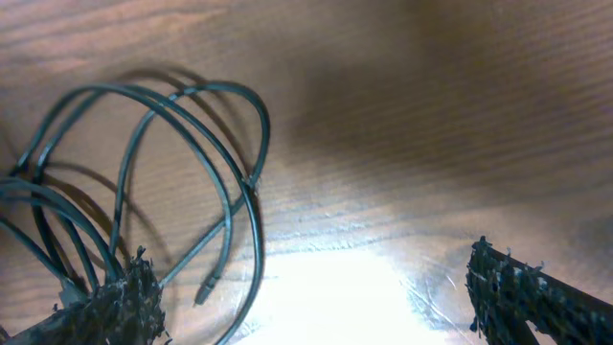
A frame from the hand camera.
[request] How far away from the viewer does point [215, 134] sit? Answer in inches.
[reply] 8.0
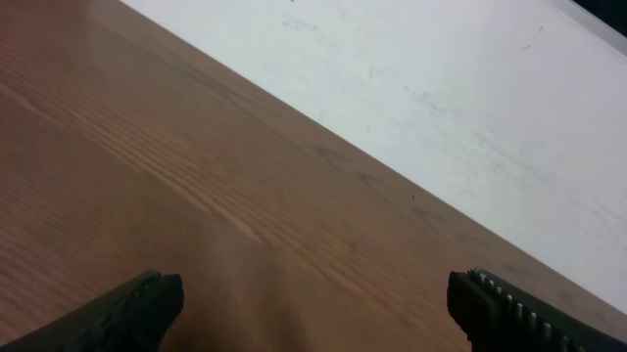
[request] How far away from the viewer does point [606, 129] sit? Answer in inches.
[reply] 20.9
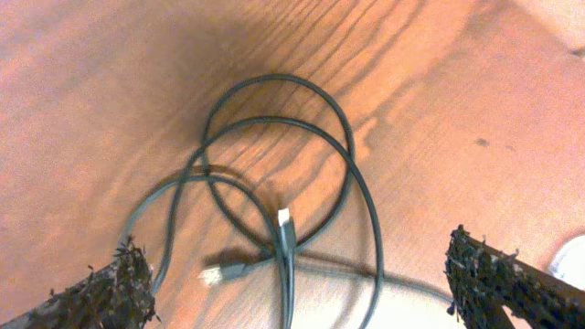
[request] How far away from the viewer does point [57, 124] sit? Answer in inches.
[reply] 8.9
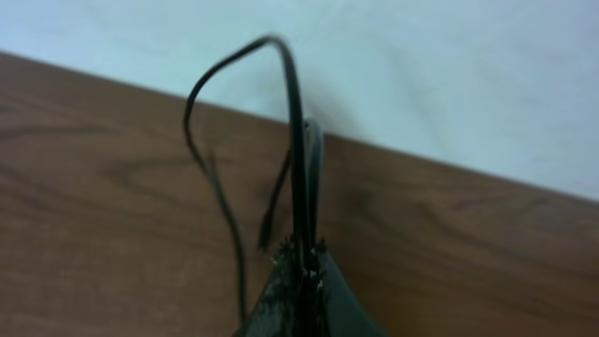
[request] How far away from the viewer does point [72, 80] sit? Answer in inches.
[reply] 12.4
